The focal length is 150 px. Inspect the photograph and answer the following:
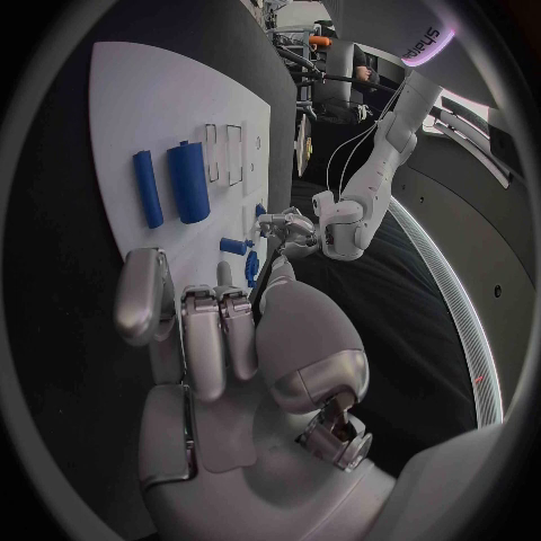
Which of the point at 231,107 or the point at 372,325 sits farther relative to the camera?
the point at 372,325

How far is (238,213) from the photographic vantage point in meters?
0.26

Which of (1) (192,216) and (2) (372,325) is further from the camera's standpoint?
(2) (372,325)

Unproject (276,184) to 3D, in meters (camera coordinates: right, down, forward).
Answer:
(0.038, -0.238, 0.496)

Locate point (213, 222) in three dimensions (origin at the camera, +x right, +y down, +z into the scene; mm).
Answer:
(-70, -51, 194)

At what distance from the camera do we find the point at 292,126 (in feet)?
1.84

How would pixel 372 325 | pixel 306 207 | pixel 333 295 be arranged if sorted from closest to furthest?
pixel 372 325
pixel 333 295
pixel 306 207

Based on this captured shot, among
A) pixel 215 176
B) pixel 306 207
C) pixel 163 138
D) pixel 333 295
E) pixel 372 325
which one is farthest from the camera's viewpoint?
pixel 306 207

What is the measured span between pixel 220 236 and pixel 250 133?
0.16 m

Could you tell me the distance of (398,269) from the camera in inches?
43.86

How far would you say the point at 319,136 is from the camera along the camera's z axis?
2.14 metres

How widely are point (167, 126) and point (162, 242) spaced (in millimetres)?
87

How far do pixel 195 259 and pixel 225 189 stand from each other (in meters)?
0.10

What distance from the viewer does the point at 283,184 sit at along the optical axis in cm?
58.9

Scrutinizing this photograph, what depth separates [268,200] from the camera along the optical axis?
442 mm

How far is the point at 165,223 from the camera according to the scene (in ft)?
0.40

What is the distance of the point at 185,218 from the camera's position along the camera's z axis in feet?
0.42

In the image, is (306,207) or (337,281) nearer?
(337,281)

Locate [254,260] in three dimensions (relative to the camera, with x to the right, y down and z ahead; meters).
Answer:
(-0.028, -0.018, 0.366)

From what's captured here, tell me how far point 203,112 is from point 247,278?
0.29 metres

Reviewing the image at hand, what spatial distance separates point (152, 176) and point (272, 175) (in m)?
0.39

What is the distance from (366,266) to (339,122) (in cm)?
218.0

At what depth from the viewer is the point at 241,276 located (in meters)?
0.33
